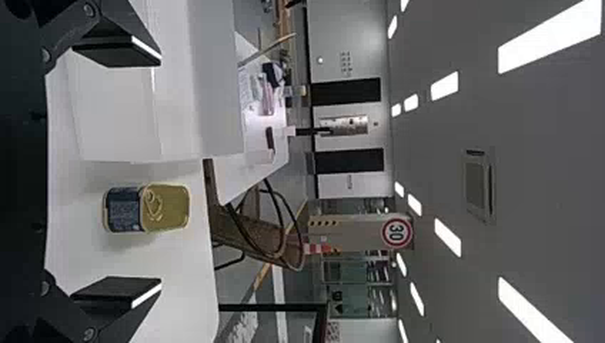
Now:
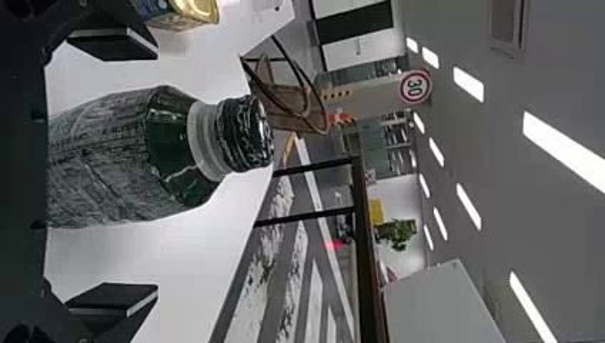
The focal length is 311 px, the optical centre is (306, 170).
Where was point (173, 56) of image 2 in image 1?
[140, 246]
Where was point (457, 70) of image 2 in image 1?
[437, 222]
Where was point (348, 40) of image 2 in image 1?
[342, 175]
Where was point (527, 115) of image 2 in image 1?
[502, 280]
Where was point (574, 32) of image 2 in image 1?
[534, 213]
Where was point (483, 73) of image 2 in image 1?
[460, 230]
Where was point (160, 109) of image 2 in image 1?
out of view
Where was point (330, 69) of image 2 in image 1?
[321, 197]
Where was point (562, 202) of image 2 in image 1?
out of view
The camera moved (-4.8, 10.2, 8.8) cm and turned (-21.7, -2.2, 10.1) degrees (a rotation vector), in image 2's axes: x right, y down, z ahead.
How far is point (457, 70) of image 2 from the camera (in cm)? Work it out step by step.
Match in image 1: (437, 222)
Lens distortion: small
Without the rotation = (437, 222) rotated by (21.7, 2.2, -10.1) degrees = (451, 77)
Disparity in y = 77 - 70 = 7 px, too small to triangulate
Depth by eye ≈ 524.1 cm
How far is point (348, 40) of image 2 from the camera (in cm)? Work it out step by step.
Match in image 1: (342, 175)
Lens distortion: small
Without the rotation = (342, 175) rotated by (21.7, 2.2, -10.1) degrees = (347, 44)
Disparity in y = 44 - 40 = 4 px, too small to triangulate
Depth by eye ≈ 908.0 cm
